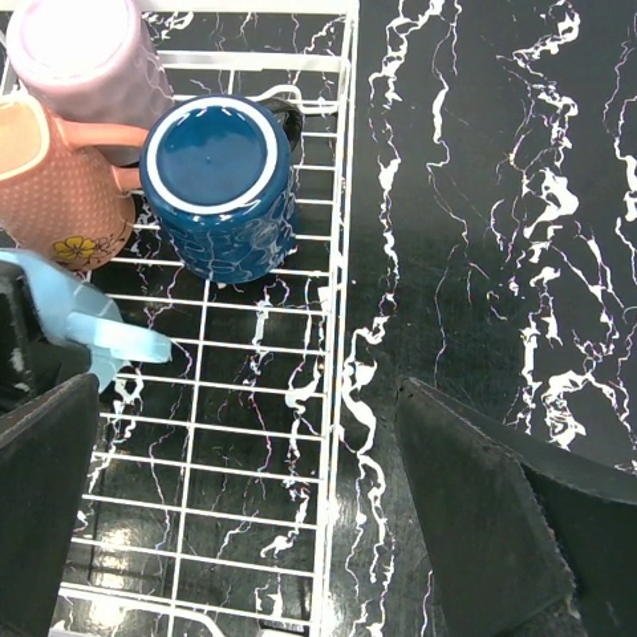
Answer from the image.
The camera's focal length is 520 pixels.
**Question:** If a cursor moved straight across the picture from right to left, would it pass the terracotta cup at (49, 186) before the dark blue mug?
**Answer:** no

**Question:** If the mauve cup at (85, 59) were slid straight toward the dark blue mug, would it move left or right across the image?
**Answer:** right

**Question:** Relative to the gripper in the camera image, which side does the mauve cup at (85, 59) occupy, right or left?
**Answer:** left

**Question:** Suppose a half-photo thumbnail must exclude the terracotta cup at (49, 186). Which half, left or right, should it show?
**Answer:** right

